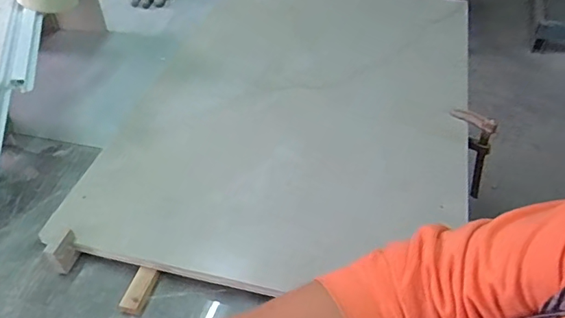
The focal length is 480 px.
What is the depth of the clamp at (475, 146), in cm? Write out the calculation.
Endpoints: (455, 109), (477, 198)
Physical span ≈ 16.7 cm
Span in pixels = sqrt((477 - 455)^2 + (198 - 109)^2) = 92 px
Distance from the camera = focal length * physical span / span in pixels = 480 * 16.7 / 92 = 87.1 cm
